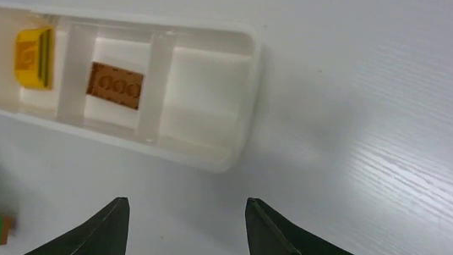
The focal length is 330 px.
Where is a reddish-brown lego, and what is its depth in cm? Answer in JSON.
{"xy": [117, 85], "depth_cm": 30.7}
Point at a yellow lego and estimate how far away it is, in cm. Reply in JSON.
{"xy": [33, 58], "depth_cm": 33.2}
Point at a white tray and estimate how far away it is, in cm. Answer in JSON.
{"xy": [242, 124], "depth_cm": 24.5}
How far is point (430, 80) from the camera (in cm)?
22.5
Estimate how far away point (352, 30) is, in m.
0.24
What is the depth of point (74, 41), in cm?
30.0
